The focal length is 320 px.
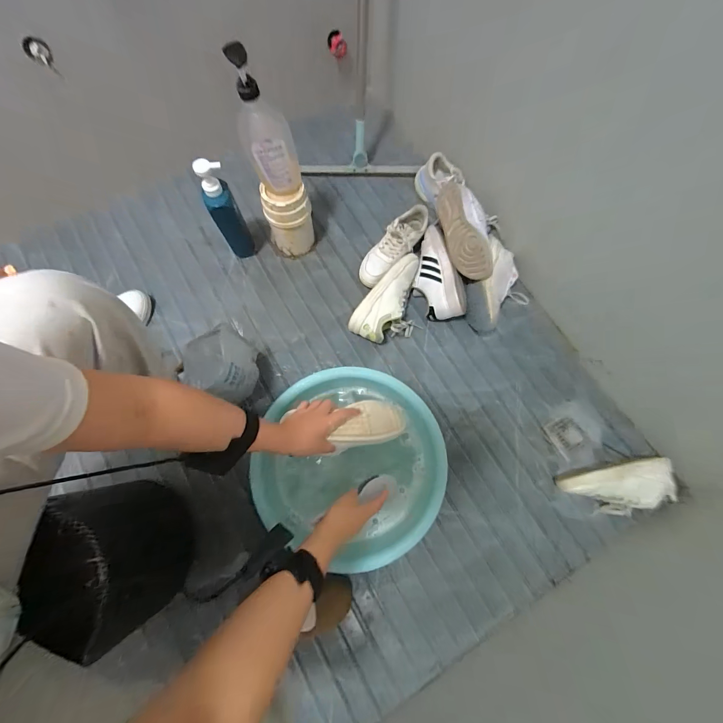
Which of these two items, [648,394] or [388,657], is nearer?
[388,657]

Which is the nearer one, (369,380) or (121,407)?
(121,407)

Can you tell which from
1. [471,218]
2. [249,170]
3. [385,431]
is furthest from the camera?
[249,170]

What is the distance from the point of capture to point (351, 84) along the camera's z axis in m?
0.97

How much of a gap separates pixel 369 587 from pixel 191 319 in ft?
2.57

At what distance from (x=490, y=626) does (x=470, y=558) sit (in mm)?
127

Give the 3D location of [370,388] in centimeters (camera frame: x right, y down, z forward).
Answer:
(2.0, 6.1, 70.2)

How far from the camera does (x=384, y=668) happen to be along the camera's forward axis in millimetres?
637

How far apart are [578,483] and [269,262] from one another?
901mm

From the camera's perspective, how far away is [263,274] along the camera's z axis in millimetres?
846

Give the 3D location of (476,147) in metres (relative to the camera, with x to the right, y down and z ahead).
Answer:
(0.318, -0.592, 0.874)

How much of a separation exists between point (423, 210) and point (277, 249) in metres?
0.41

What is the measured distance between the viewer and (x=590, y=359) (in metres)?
0.79

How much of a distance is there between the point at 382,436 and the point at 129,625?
55.1cm

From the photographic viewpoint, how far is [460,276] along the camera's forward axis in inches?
31.63

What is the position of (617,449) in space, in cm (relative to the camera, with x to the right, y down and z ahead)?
(61.7, 21.1, 76.0)

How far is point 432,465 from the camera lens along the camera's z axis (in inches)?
26.17

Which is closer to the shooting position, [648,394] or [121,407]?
[121,407]

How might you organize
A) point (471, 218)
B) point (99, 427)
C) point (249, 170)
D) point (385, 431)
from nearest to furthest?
point (99, 427)
point (385, 431)
point (471, 218)
point (249, 170)

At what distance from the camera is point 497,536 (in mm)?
702

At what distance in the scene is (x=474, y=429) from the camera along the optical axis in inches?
30.39

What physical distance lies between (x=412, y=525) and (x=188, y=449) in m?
0.44

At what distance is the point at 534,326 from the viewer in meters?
0.84
